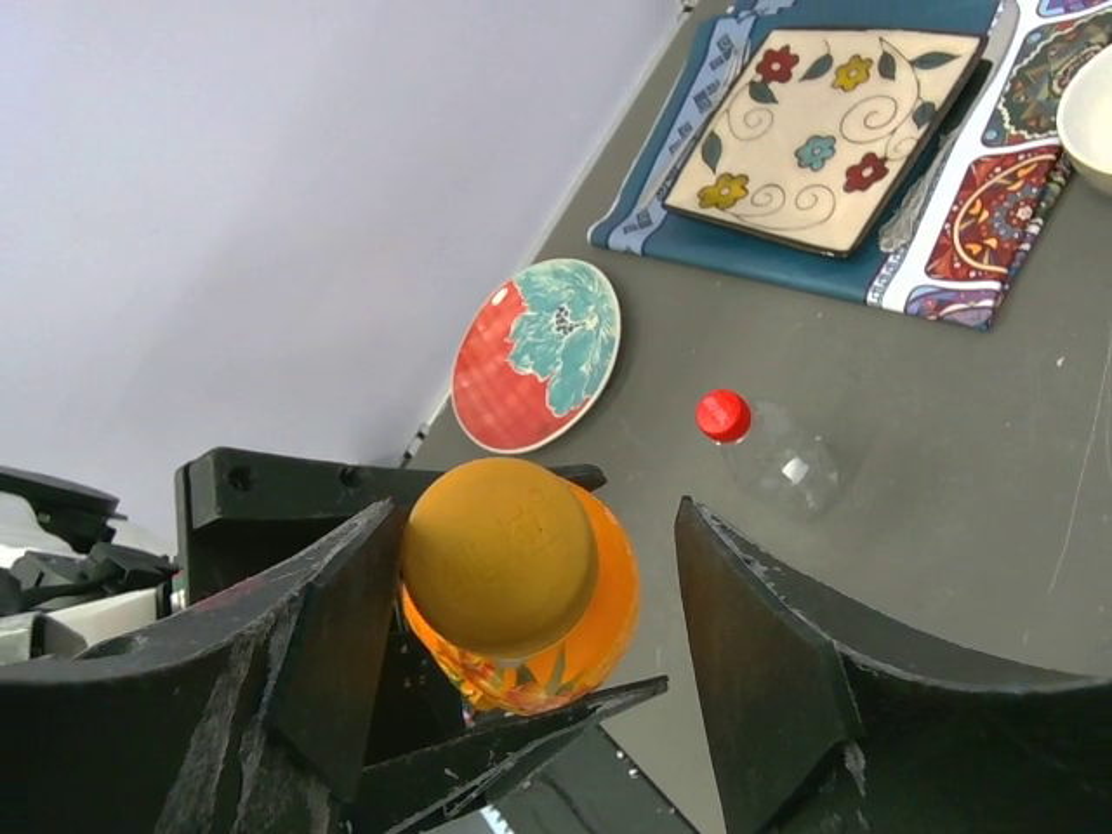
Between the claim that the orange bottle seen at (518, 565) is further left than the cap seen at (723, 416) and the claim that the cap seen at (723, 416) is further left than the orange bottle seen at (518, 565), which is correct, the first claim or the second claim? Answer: the first claim
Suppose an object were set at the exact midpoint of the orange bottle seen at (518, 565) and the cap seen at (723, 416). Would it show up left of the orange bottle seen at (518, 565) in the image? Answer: no
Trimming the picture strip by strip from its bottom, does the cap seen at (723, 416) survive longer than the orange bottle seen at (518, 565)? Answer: yes
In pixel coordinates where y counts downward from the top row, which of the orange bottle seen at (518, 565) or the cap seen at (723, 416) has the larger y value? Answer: the orange bottle
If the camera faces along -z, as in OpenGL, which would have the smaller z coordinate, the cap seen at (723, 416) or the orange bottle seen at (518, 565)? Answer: the cap
